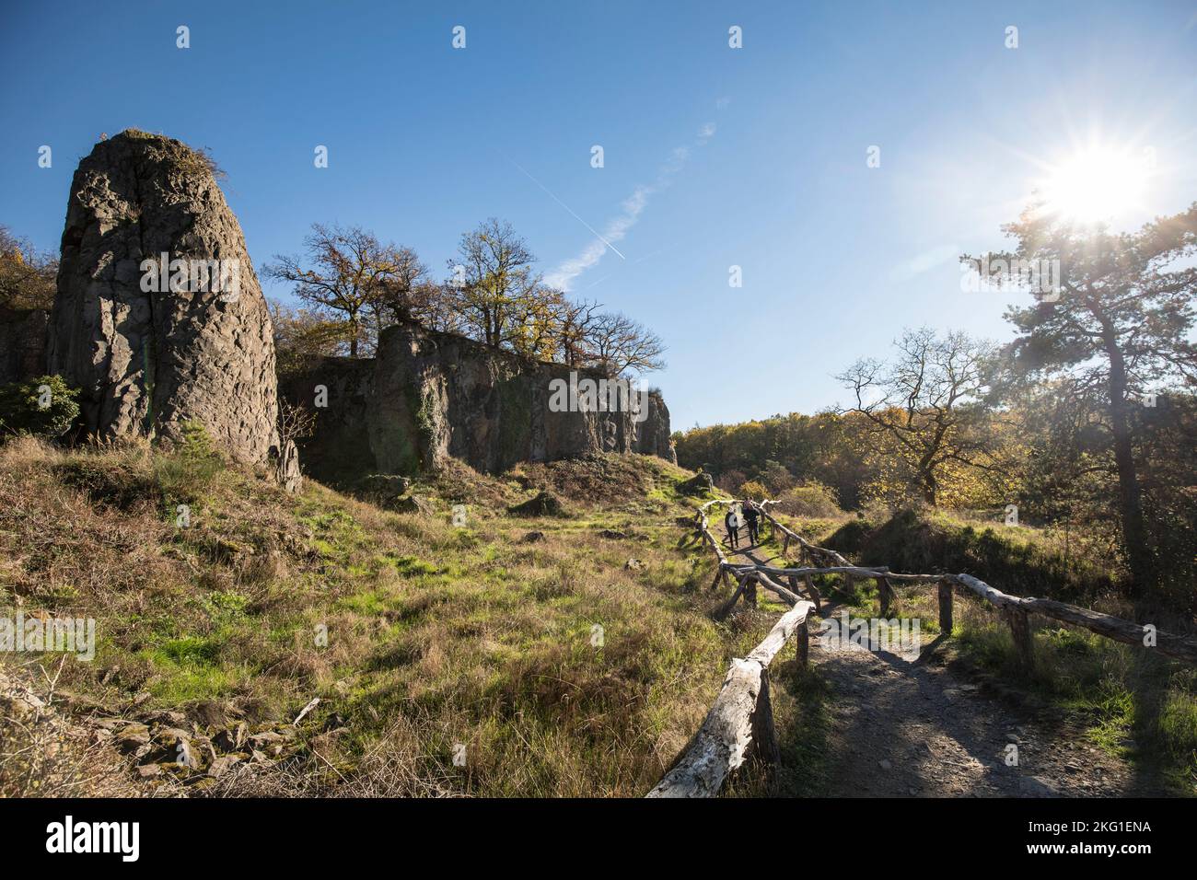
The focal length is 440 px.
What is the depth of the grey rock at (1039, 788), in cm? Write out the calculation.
Opposite edges: (1019, 788), (1059, 791)
True size ≈ 33.6 cm
Size in pixels = √((1059 − 1019)² + (791 − 788)²) = 40 px
Depth = focal length × true size ÷ size in pixels = 440 × 33.6 ÷ 40 = 369.6 cm
